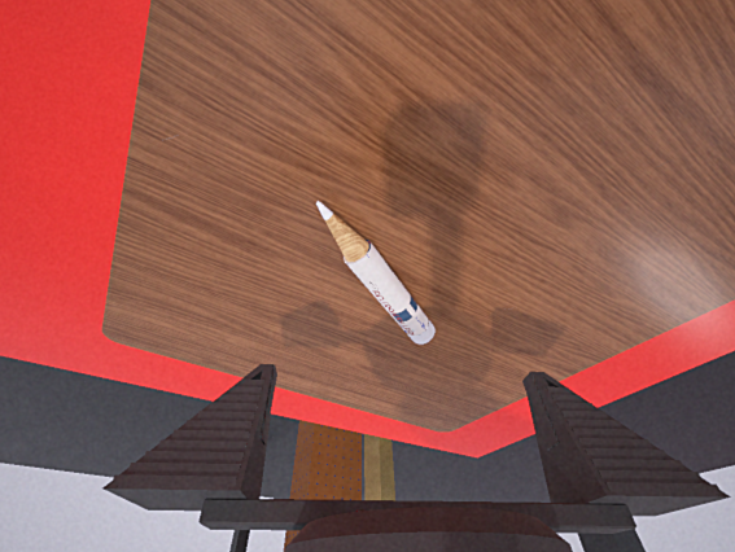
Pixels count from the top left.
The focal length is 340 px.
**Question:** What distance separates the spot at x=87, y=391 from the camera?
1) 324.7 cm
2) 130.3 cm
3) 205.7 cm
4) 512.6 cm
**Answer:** 3

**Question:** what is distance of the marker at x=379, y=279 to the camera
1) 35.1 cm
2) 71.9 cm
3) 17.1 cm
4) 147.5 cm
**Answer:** 3

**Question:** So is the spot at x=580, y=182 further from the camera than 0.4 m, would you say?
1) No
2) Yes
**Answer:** 1

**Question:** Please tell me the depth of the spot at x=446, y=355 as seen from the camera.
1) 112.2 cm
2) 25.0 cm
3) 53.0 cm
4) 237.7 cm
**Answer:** 2

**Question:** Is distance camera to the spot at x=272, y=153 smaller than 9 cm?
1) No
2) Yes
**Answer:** 1

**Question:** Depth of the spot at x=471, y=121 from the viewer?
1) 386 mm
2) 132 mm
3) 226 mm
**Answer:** 2

